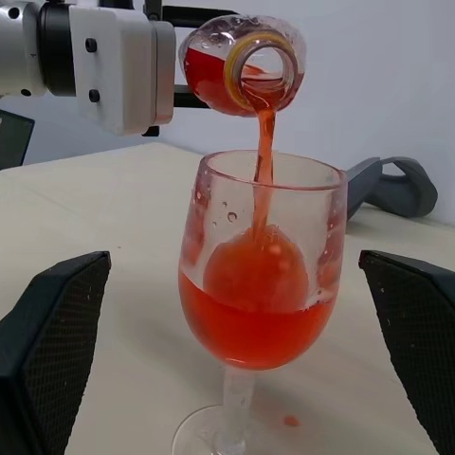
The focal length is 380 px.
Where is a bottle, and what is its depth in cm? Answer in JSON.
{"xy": [242, 62], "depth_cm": 15.0}
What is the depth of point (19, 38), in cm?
17.9
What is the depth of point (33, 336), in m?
0.061
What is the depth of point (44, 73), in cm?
19.6
